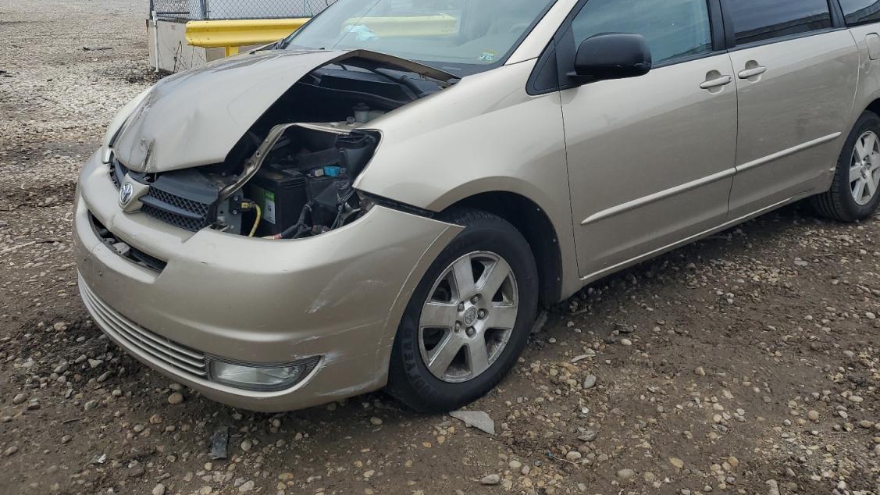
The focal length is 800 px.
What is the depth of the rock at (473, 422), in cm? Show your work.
Edge pixels: (449, 414), (495, 431)
Physical span ~ 17.9 cm
Apparent span = sqrt((495 - 449)**2 + (431 - 414)**2) = 49 px
Depth = focal length * physical span / apparent span = 800 * 17.9 / 49 = 292.2 cm
